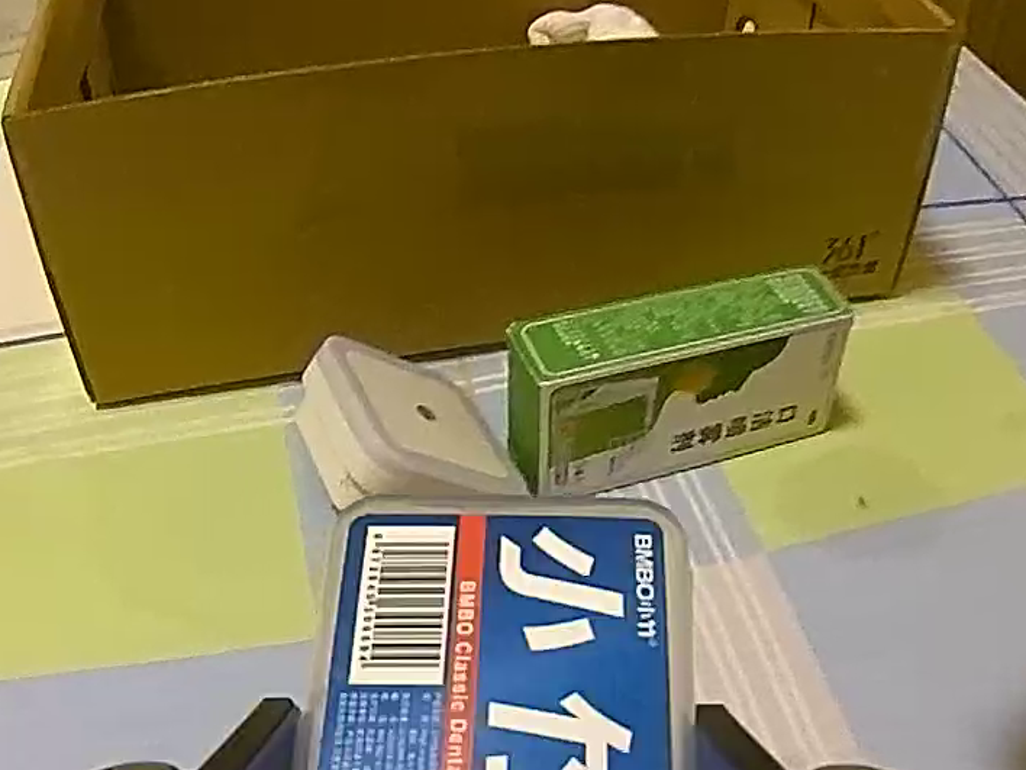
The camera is 279mm above the table.
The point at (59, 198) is 95mm above the table.
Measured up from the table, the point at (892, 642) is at 0mm.
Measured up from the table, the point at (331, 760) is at 151mm.
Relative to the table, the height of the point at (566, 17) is 52mm.
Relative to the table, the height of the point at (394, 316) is 22mm.
